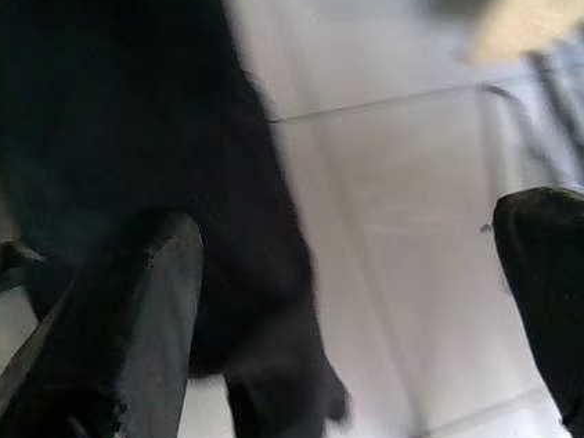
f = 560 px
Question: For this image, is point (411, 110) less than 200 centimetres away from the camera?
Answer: Yes.

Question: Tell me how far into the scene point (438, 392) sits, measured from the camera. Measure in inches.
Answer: 34.1 inches.

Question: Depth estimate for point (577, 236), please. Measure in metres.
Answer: 0.073 metres.

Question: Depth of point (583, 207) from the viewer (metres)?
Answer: 0.080 metres.

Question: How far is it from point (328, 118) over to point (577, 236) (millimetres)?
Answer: 933 millimetres.

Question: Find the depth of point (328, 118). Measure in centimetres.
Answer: 98.8 centimetres.

